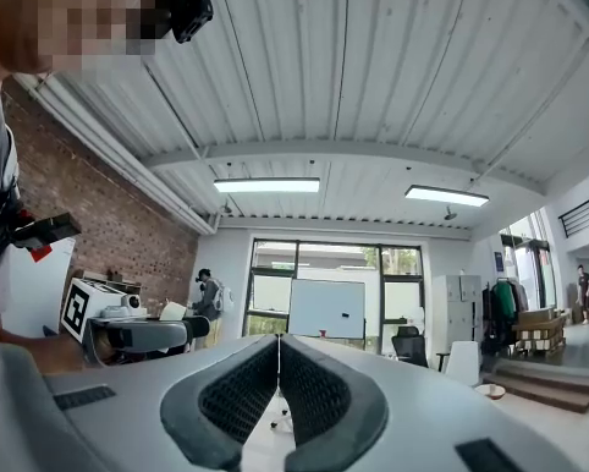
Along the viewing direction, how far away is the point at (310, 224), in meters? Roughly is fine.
3.53 m
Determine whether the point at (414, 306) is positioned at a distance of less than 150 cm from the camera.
No
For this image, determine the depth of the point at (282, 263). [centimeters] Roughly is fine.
369 cm
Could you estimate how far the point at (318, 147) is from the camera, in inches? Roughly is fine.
69 in
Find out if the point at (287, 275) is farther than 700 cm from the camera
No
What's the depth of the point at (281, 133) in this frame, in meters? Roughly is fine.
1.74 m
